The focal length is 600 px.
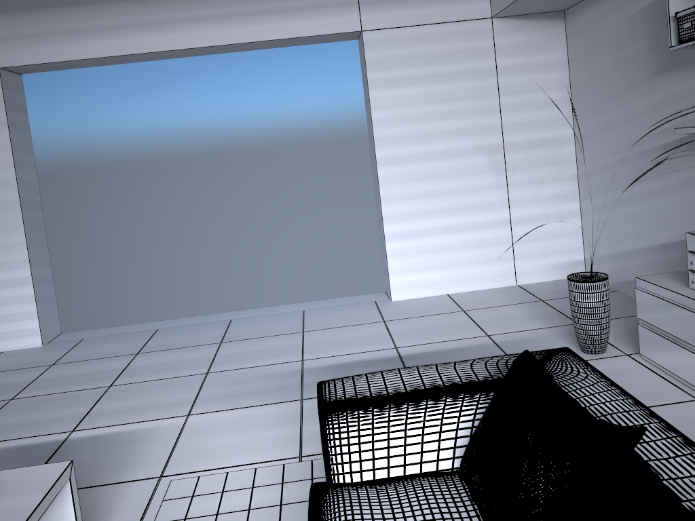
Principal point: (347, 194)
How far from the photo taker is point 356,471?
182 centimetres

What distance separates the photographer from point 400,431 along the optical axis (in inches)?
71.8

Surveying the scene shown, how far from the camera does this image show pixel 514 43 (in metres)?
4.89

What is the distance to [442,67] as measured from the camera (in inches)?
191

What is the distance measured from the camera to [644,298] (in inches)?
122

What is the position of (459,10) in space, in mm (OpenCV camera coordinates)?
(903, -1485, 4838)

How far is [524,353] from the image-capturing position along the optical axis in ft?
5.83

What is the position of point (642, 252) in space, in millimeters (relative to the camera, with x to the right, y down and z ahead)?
(2044, 407, 4147)

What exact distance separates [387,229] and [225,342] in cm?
156

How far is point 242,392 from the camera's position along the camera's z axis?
3.40m

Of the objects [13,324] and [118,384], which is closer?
[118,384]

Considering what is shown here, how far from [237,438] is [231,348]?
4.61 feet

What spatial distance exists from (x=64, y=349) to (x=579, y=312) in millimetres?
3768

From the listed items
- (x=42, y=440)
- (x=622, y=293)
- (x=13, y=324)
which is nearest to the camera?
(x=42, y=440)

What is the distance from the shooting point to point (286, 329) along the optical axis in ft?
14.8

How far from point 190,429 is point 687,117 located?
3.25 metres

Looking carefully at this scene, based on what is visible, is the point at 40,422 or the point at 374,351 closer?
the point at 40,422

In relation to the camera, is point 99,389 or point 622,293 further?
point 622,293

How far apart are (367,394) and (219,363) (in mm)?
2304

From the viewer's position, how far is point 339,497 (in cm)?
174

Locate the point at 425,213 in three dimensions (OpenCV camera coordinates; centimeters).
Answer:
(65, 16, 494)

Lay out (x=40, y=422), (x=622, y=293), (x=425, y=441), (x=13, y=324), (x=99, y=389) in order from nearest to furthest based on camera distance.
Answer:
(x=425, y=441)
(x=40, y=422)
(x=99, y=389)
(x=622, y=293)
(x=13, y=324)

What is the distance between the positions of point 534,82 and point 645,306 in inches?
92.7
